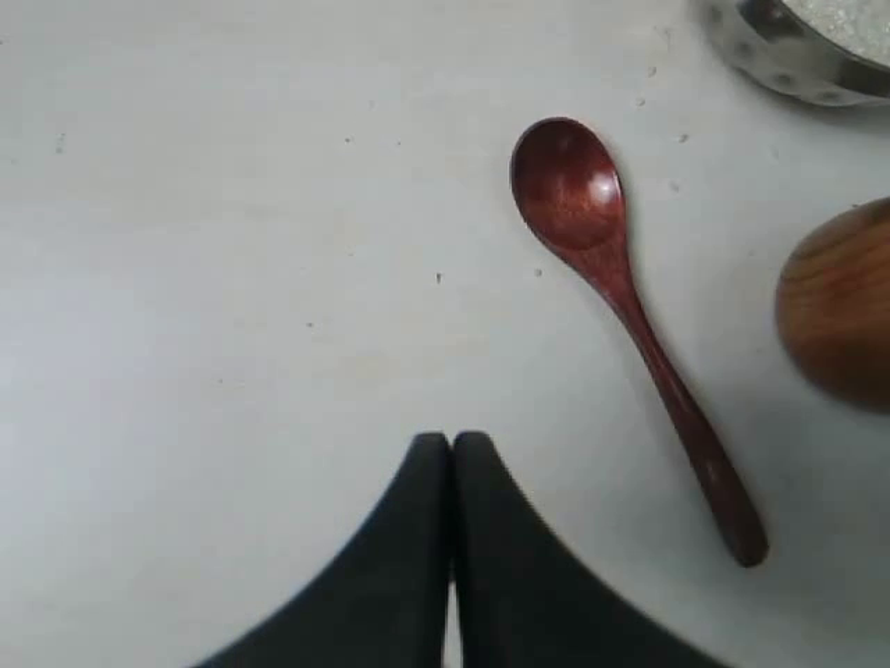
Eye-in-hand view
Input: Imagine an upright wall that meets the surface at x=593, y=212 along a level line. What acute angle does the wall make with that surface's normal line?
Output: Approx. 7 degrees
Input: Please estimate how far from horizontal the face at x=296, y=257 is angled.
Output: Approx. 0 degrees
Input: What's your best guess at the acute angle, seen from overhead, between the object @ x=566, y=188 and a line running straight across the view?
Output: Approx. 58 degrees
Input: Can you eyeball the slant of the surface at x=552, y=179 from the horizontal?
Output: Approx. 16 degrees
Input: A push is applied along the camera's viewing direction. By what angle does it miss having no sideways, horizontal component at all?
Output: Approx. 11 degrees
